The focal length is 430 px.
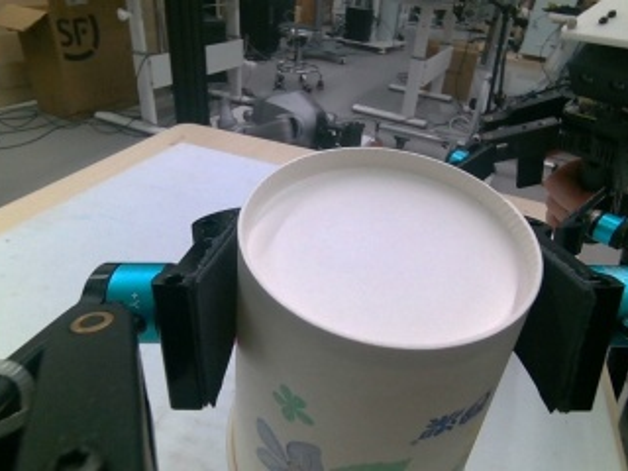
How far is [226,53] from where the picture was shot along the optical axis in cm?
245.7

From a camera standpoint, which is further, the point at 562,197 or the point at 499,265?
the point at 562,197

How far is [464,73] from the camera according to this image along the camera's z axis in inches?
115.95

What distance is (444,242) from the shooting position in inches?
2.81

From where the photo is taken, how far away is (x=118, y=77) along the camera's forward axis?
241.5 centimetres

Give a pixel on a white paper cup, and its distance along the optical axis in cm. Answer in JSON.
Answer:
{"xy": [383, 295], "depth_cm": 6.3}

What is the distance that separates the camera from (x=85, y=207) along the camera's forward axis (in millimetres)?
435

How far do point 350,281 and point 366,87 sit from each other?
3.479 m

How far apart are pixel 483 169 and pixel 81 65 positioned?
2.484 metres

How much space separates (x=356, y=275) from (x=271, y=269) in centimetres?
1.3

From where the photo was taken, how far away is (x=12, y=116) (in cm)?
226.0

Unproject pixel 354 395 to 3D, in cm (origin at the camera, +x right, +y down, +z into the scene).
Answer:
(0.6, 2.2, 5.9)

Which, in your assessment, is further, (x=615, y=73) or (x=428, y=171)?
(x=615, y=73)

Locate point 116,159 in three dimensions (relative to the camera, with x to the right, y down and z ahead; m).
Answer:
(-0.253, -0.097, 0.554)

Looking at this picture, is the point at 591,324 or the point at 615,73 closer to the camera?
the point at 591,324

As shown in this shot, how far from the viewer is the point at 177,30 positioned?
1240 millimetres

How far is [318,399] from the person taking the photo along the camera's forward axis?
6.3 centimetres

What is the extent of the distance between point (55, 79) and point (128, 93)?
39.2cm
